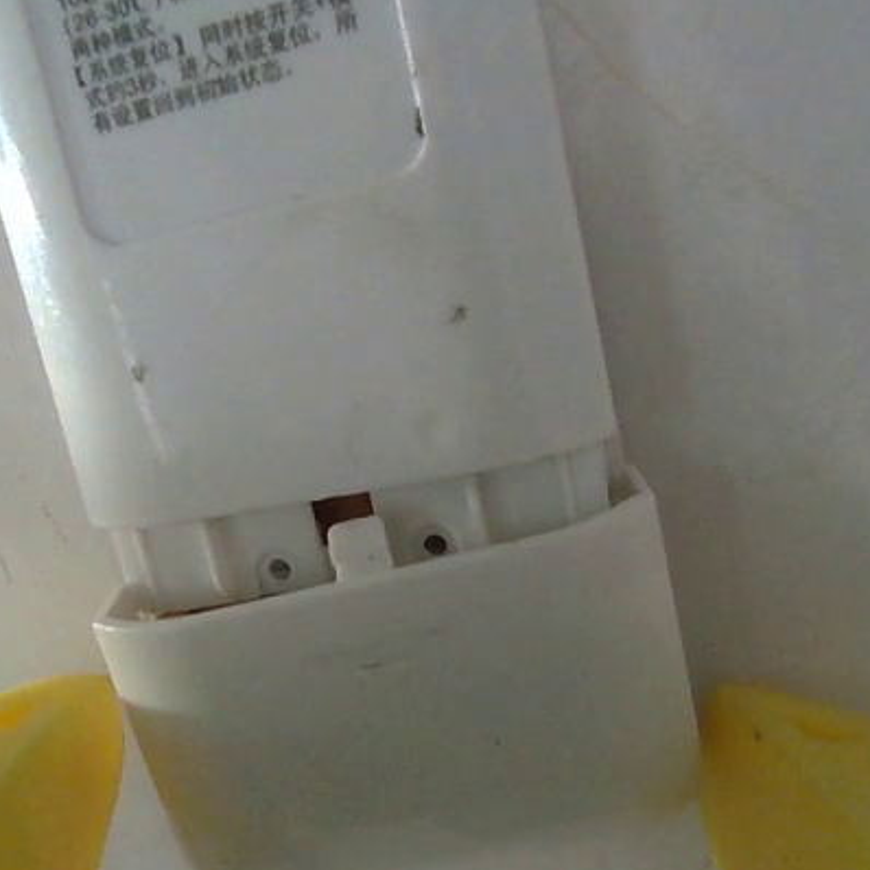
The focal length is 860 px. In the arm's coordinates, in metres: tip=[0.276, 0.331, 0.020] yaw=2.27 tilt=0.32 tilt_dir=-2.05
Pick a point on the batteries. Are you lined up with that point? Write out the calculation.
Batteries: pixel (344, 512)
Spot straight below the gripper: (410, 720)
Gap right in the picture ≈ -0.005 m
Gap up in the picture ≈ 0.027 m
Picture right, in the arm's axes = (cos(yaw), sin(yaw)) = (cos(2.27), sin(2.27)) = (-0.644, 0.765)
Picture up, in the arm's axes = (-sin(yaw), cos(yaw)) = (-0.765, -0.644)
Move = gap right × picture right + gap up × picture up = -0.005 × (-0.644, 0.765) + 0.027 × (-0.765, -0.644) = (-0.017, -0.021) m
New position = tip + move = (0.276, 0.331) + (-0.017, -0.021) = (0.259, 0.310) m
Distance to move = √((-0.017)² + (-0.021)²) = 0.027 m
Lined up (within 0.02 m)? 0.027 ≥ 0.02, so no
